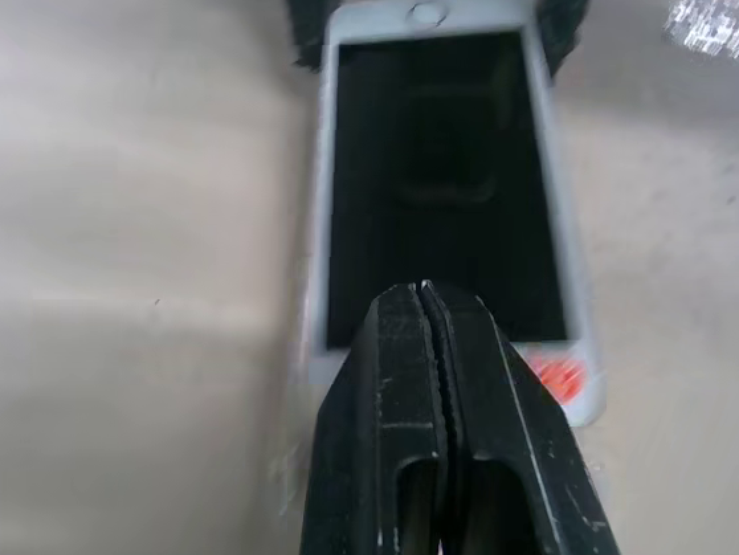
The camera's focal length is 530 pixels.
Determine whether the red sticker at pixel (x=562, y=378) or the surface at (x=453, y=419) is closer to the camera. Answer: The closer one is the surface at (x=453, y=419).
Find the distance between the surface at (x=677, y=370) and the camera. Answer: It's 11.5 cm away.
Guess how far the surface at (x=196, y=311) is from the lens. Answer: Looks like 12.3 cm.
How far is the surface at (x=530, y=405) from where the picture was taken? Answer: Somewhere near 6.3 cm.
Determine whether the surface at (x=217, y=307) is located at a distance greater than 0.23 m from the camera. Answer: Nope.
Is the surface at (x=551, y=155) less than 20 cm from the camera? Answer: Yep.
